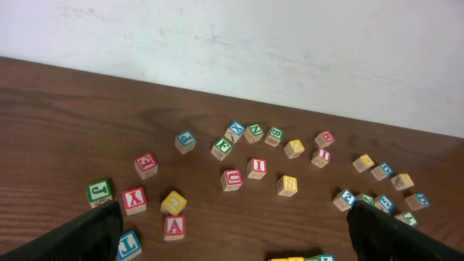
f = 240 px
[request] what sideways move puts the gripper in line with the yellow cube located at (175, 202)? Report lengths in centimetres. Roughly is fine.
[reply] Left by 10 centimetres
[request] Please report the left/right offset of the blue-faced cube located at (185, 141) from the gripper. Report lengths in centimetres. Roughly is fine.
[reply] Left by 9 centimetres
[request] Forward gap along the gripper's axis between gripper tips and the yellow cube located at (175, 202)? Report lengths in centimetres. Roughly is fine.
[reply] 22 centimetres
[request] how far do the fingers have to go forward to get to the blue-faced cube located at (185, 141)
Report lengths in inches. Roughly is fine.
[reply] 13 inches
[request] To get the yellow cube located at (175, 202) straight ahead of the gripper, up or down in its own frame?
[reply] Down
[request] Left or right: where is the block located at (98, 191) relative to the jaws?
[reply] Left
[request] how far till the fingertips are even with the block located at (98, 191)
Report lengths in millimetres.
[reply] 208 millimetres
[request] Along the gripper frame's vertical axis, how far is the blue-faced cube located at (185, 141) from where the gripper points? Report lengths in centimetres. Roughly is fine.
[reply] Down by 15 centimetres
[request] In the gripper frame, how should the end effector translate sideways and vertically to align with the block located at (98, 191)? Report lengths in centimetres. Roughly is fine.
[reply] Left by 21 centimetres; down by 17 centimetres
